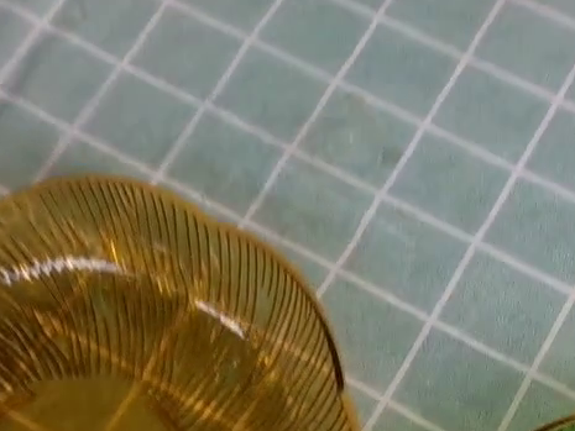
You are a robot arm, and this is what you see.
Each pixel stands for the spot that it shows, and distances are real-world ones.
How far are pixel (465, 232) and pixel (299, 369) from each other? Answer: 100 millimetres.
In three-dimensional space, how far apart are pixel (562, 112) and pixel (245, 71)? Answer: 151 millimetres.
Seen from the camera, which is farther off, pixel (245, 71) or pixel (299, 369)? Answer: Pixel (245, 71).
What distance is pixel (161, 394) from the camera at? Answer: 478 millimetres.
Straight-line distance, pixel (161, 394) to pixel (291, 196)? Answer: 105 millimetres.
